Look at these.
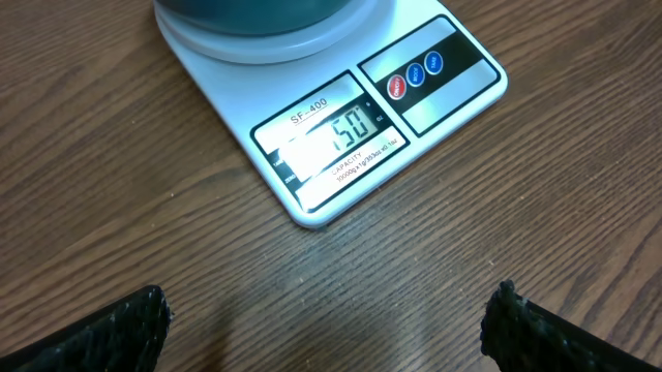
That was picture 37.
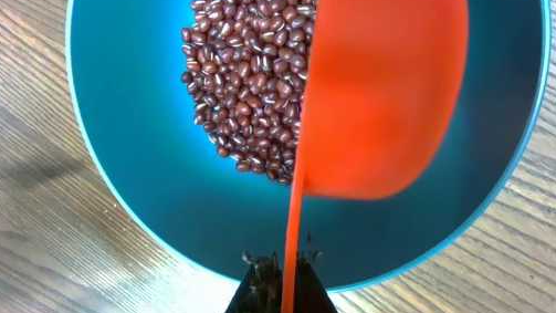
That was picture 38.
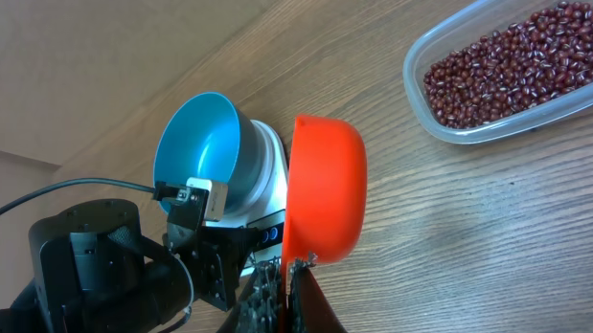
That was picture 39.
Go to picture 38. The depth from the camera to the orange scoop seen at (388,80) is 13.9 cm.
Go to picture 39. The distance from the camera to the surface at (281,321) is 6.9 cm.
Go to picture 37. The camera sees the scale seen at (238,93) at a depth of 18.7 cm.
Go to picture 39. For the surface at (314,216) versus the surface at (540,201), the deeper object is the surface at (540,201).
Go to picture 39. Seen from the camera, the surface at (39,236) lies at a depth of 20.3 cm.
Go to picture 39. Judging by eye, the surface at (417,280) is 30.7 cm from the camera.
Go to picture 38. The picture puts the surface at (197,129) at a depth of 18.9 cm.
